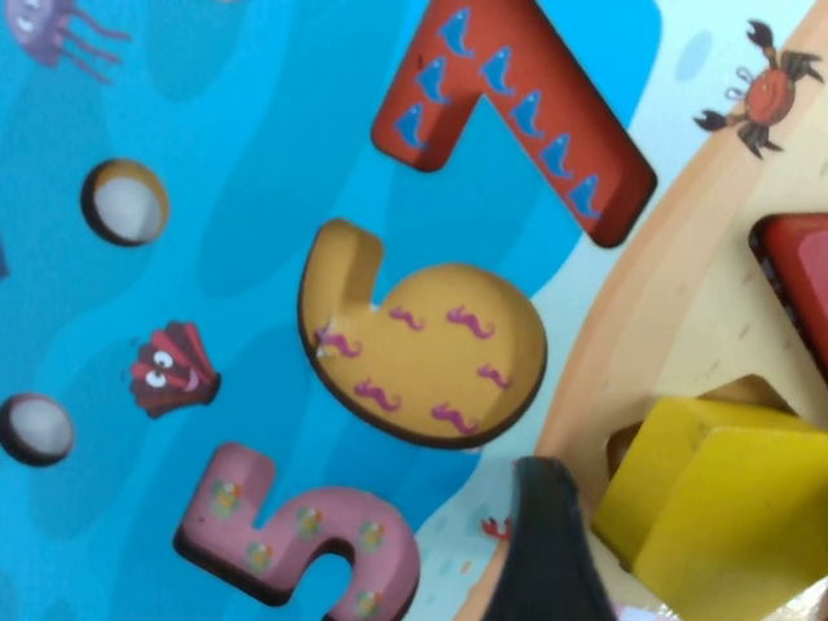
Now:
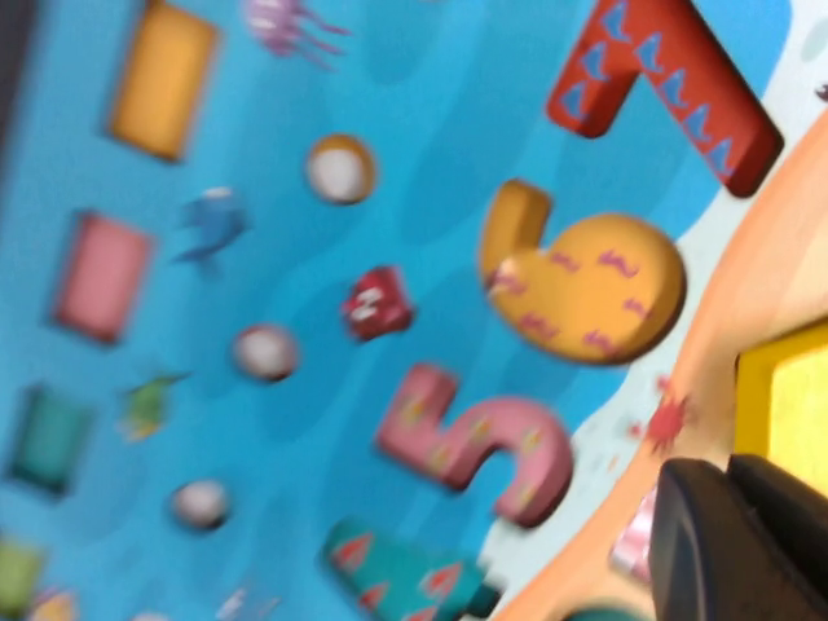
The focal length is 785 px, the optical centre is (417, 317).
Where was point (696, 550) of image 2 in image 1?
on the gripper
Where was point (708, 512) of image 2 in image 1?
on the gripper
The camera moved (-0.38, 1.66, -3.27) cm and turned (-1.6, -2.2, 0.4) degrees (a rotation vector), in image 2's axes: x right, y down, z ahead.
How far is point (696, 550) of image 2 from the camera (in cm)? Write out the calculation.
Match in image 1: it moves with the camera, so can't triangulate
Depth ≈ 8.8 cm
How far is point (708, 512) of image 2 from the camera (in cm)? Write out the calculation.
Match in image 1: it moves with the camera, so can't triangulate
Depth ≈ 9.4 cm
